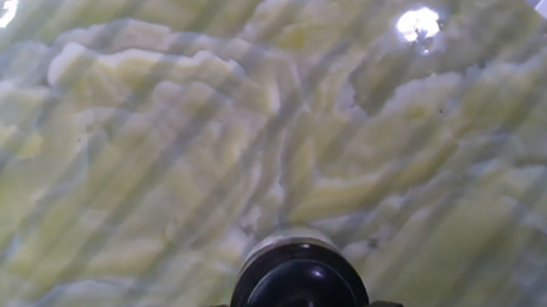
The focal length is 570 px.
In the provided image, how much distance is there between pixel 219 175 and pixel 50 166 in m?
0.106

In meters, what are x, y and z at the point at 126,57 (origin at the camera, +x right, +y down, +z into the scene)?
(-0.094, -0.062, 0.372)

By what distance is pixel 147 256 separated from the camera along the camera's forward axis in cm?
36.7

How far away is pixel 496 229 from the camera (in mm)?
362

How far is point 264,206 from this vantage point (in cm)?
36.7

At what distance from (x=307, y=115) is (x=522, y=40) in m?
0.150

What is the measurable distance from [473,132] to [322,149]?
0.327ft

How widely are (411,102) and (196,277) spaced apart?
17.9cm

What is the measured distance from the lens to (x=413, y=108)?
366 millimetres

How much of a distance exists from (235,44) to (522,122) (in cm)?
19.4

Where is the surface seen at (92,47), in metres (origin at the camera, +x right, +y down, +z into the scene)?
(-0.115, -0.068, 0.373)

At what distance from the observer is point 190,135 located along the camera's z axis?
14.53 inches

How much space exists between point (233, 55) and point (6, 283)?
201mm

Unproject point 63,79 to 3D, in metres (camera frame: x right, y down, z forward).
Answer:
(-0.133, -0.047, 0.373)

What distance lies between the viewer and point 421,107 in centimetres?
36.6

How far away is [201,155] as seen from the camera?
36.8 cm

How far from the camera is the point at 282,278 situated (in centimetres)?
21.6

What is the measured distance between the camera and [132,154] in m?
0.370
